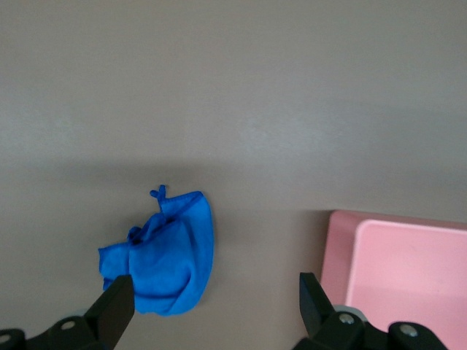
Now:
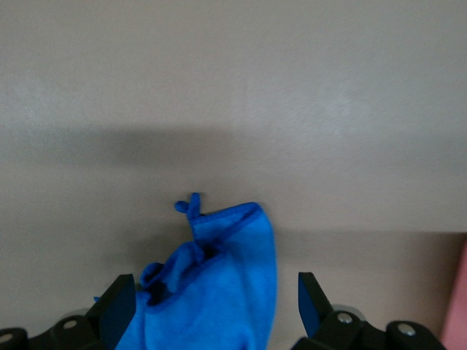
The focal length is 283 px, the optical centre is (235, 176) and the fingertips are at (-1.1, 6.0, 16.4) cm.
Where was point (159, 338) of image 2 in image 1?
[137, 266]
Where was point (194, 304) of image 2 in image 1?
[159, 250]
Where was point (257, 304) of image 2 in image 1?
[199, 253]
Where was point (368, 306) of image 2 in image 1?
[272, 258]
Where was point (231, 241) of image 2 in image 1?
[184, 215]
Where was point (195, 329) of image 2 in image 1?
[159, 264]
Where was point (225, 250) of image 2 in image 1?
[180, 219]
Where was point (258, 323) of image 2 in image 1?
[199, 264]
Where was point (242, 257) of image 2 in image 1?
[190, 224]
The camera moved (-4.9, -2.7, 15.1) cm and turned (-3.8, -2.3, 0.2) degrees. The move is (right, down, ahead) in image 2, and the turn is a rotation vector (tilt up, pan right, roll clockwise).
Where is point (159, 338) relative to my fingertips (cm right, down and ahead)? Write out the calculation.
Match in image 1: (137, 266)
Lens distortion: small
Without the rotation = (137, 266) rotated by (3.8, 2.3, -0.2) degrees = (151, 245)
Disparity in y = 245 - 338 = -93 px
Pixels from centre = 245 - 176 = 69 px
Depth = (focal length * move down - pixels from centre * move ahead) / disparity = (283 * (-2.7) - 69 * 15.1) / (-93) = (-764.1 - 1041.9) / (-93) = -1806 / (-93) = 19.4 cm
Right of the camera ~ -5.2 cm
Down from the camera ~ 11.3 cm
Offset = (right, down, depth) - fingertips = (-5.2, 11.3, 19.4) - (-1.1, 6.0, 16.4) = (-4.1, 5.3, 3.0) cm
Between the fingers? no
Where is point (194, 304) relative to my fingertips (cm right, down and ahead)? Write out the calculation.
Match in image 1: (159, 250)
Lens distortion: small
Without the rotation = (159, 250) rotated by (3.8, 2.3, -0.2) degrees = (172, 230)
Disparity in y = 230 - 304 = -74 px
Pixels from centre = 230 - 176 = 54 px
Depth = (focal length * move down - pixels from centre * move ahead) / disparity = (283 * (-2.7) - 54 * 15.1) / (-74) = (-764.1 - 815.4) / (-74) = -1579.5 / (-74) = 21.3 cm
Right of the camera = (x - centre x) * depth / focal length = (194 - 235) * 21.3 / 283 = -3.1 cm
Down from the camera = (y - centre y) * depth / focal length = (304 - 176) * 21.3 / 283 = 9.6 cm
Offset = (right, down, depth) - fingertips = (-3.1, 9.6, 21.3) - (-1.1, 6.0, 16.4) = (-2.0, 3.6, 4.9) cm
Between the fingers? no
